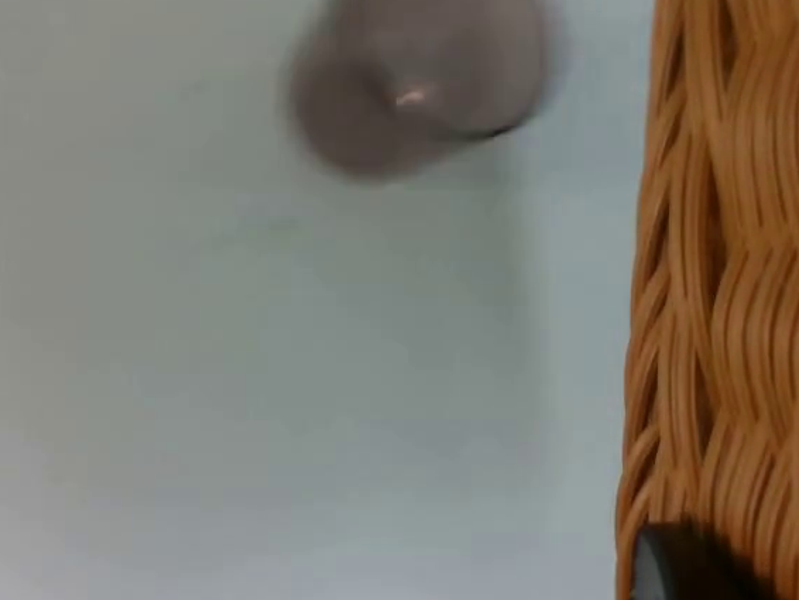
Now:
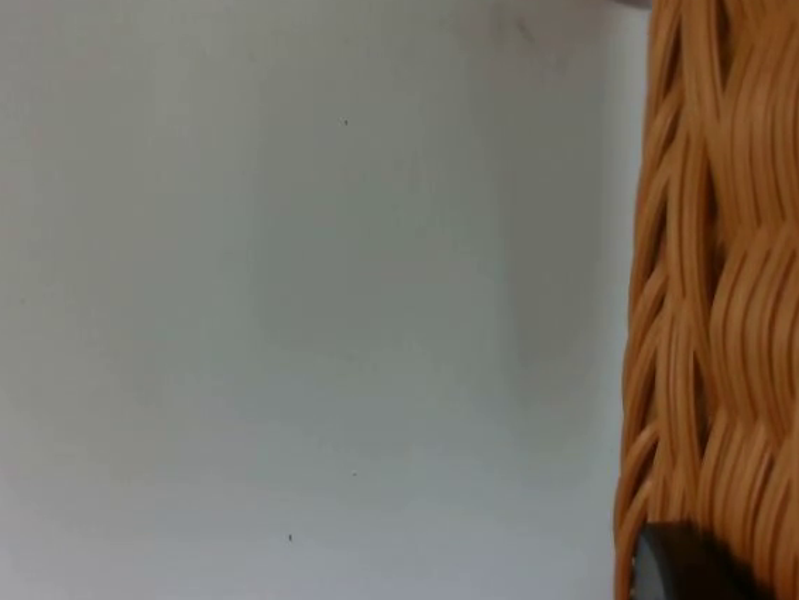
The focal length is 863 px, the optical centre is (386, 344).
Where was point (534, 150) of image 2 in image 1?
[317, 313]
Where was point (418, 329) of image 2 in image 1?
[239, 497]
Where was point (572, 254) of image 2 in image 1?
[377, 393]
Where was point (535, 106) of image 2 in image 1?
[310, 276]
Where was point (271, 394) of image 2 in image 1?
[106, 589]
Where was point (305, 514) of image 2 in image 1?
out of view
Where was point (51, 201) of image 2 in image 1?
out of view
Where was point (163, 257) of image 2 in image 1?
out of view
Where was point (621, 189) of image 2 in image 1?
[413, 325]
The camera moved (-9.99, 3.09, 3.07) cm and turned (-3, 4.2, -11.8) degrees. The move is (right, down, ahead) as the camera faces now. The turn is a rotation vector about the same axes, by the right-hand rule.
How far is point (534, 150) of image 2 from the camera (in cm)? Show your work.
Same point in image 1: (317, 313)
Lens distortion: small
Without the rotation = (317, 313) rotated by (3, -4.2, 11.8) degrees = (266, 247)
Shift in x = 266 − 534 = -268 px
Pixels from centre = 266 − 386 = -120 px
Depth = (focal length × move right − pixels from centre × move ahead) ÷ shift = (863 × (-9.99) − (-120) × 3.07) ÷ (-268) = (-8621.37 − (-368.4)) ÷ (-268) = -8252.97 ÷ (-268) = 30.8 cm
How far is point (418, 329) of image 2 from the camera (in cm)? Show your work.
Same point in image 1: (239, 497)
Lens distortion: small
Without the rotation = (239, 497) rotated by (3, -4.2, 11.8) degrees = (151, 413)
Shift in x = 151 − 418 = -267 px
Pixels from centre = 151 − 386 = -235 px
Depth = (focal length × move right − pixels from centre × move ahead) ÷ shift = (863 × (-9.99) − (-235) × 3.07) ÷ (-267) = (-8621.37 − (-721.45)) ÷ (-267) = -7899.92 ÷ (-267) = 29.6 cm
